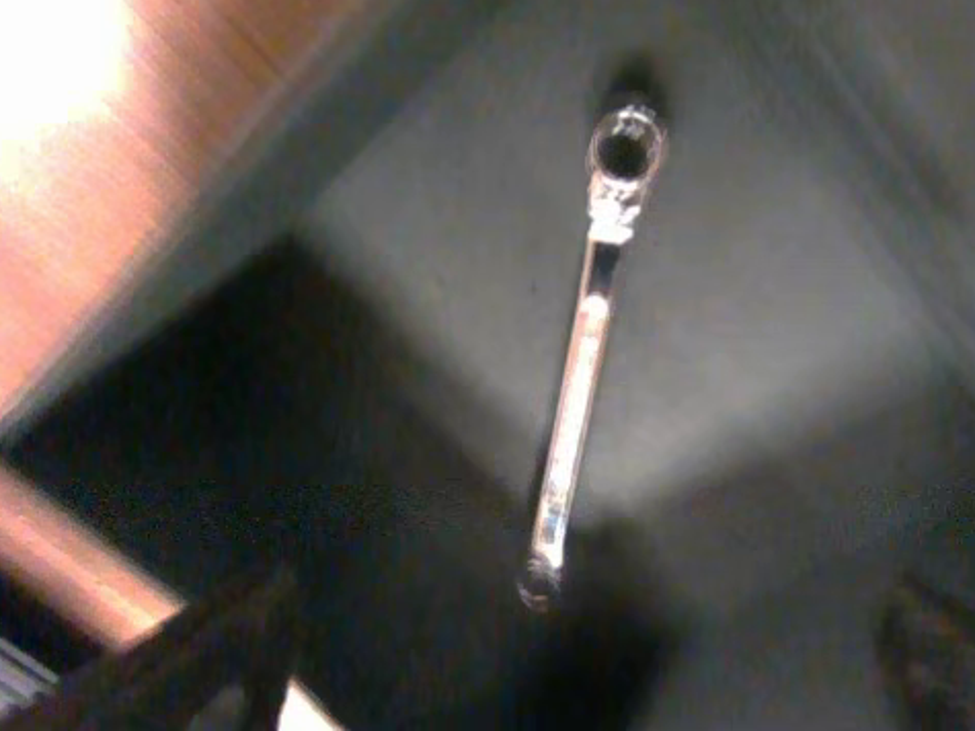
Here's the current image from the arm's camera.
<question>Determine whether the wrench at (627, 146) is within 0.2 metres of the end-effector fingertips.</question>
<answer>Yep</answer>
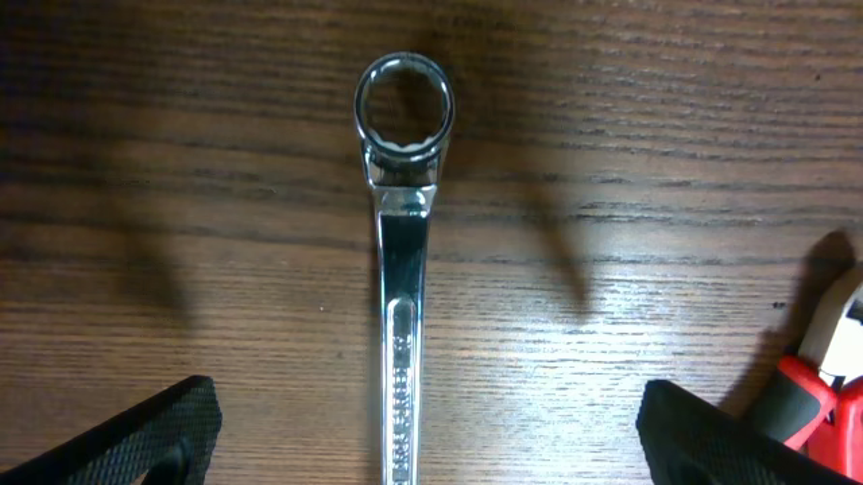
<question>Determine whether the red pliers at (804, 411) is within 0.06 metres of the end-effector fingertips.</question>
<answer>Nope</answer>
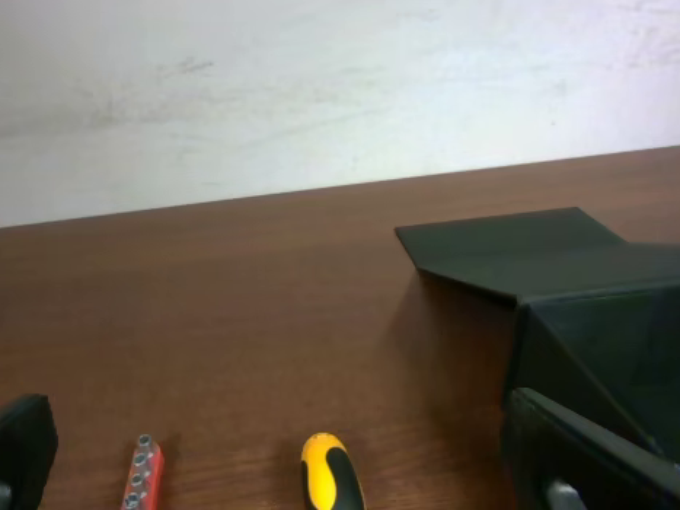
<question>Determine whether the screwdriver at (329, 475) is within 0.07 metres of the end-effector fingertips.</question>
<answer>Nope</answer>
